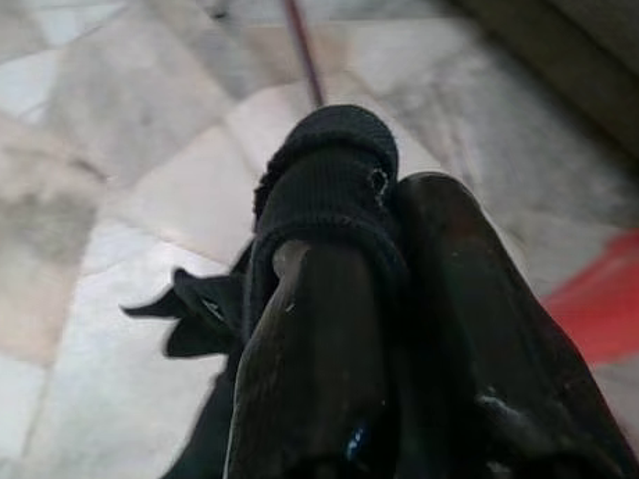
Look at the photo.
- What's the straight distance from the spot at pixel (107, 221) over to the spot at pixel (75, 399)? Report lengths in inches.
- 10.1 in
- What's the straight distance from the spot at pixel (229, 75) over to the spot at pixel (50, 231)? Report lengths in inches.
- 15.2 in
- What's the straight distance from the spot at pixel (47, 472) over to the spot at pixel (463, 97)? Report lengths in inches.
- 32.2 in
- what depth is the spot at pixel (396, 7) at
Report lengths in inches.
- 40.0 in
